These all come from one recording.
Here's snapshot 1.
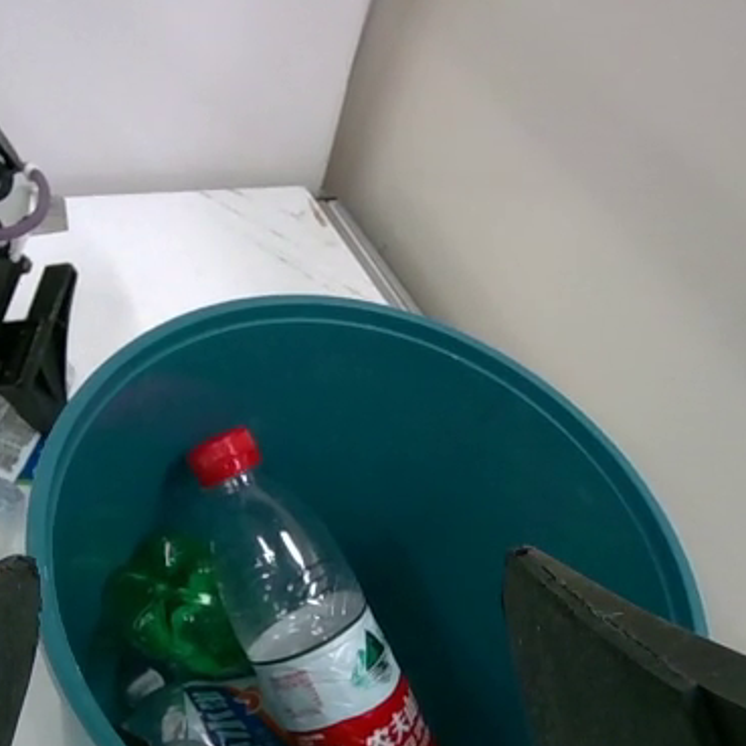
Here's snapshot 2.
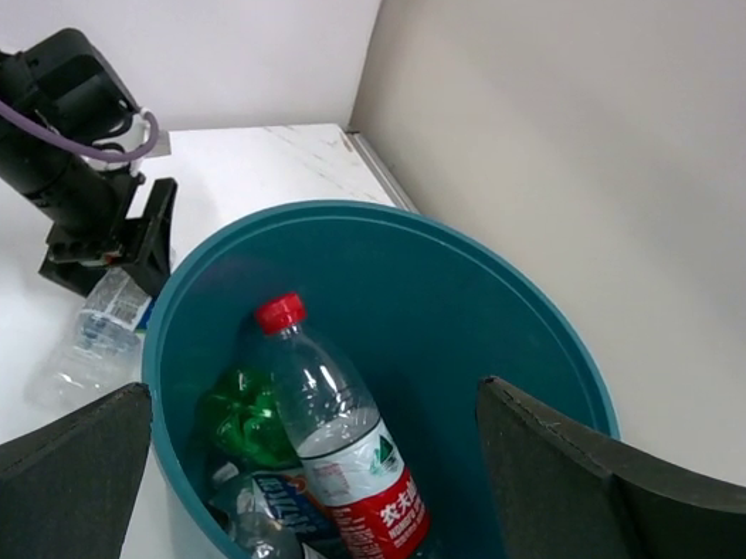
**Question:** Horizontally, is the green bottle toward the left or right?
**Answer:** left

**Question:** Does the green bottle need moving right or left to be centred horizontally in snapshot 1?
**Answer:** right

